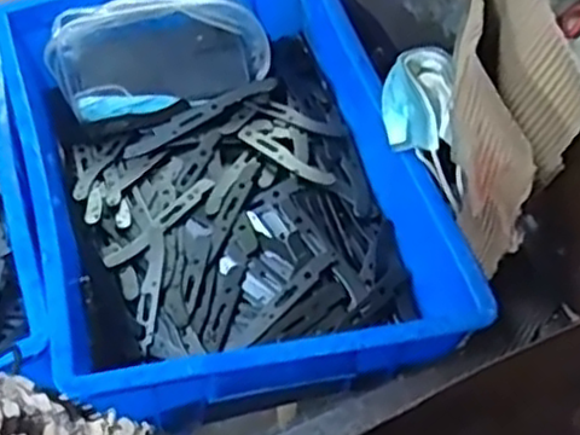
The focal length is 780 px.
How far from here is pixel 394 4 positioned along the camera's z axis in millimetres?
630

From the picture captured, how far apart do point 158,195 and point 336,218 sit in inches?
6.34

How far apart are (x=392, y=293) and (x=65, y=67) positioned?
0.363 metres

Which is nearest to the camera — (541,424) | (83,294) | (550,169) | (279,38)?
(550,169)

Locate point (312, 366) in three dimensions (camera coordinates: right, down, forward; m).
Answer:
(0.015, 0.102, 0.537)

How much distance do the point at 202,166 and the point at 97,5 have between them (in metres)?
0.182

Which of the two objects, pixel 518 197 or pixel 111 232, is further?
pixel 111 232

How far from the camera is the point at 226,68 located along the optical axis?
75.6cm

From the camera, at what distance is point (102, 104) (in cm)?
73.9

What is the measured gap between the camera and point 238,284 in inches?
25.77

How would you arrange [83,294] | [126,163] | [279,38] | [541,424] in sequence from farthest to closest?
[279,38]
[126,163]
[83,294]
[541,424]

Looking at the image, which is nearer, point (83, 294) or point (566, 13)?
point (566, 13)

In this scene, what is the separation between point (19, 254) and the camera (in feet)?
1.858

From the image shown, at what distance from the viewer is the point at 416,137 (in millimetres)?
605

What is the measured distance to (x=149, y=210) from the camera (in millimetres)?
687

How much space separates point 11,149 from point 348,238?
0.954ft

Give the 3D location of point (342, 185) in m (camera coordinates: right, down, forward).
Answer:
(0.045, -0.028, 0.686)

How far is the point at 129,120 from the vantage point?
2.442 ft

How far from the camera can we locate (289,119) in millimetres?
736

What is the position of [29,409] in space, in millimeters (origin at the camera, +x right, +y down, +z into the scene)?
(-106, 78, 311)

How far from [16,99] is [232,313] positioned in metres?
0.259

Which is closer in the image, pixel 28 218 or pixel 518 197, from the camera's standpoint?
pixel 518 197

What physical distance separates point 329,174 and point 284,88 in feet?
0.372
